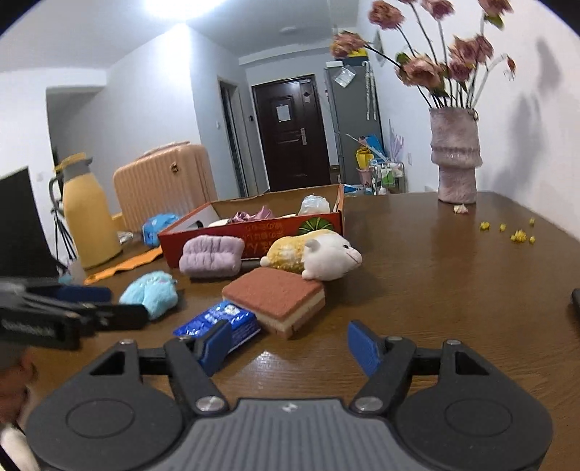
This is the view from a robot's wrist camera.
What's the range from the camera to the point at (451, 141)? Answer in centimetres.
roughly 49.1 cm
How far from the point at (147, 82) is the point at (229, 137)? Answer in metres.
roughly 1.496 m
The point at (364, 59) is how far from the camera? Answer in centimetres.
roughly 237.2 cm
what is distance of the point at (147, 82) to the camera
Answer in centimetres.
roughly 234.4 cm
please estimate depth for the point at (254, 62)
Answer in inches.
roughly 149.5 in
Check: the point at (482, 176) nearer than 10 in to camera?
no
